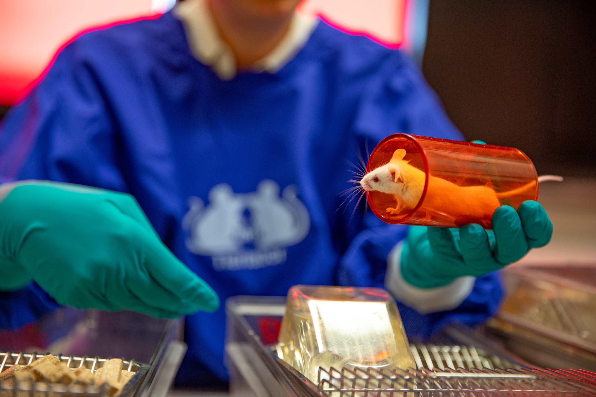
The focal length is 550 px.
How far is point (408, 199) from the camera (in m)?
0.282
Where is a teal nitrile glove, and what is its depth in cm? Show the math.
Location: (472, 246)
Endpoints: (401, 268), (551, 223)
Size in pixels = √((551 − 401)² + (268 − 223)²) = 157 px
Real size ≈ 9.5 cm
Depth = focal length × real size / size in pixels = 550 × 9.5 / 157 = 33.3 cm
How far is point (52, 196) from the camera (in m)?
0.377
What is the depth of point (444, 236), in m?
0.341
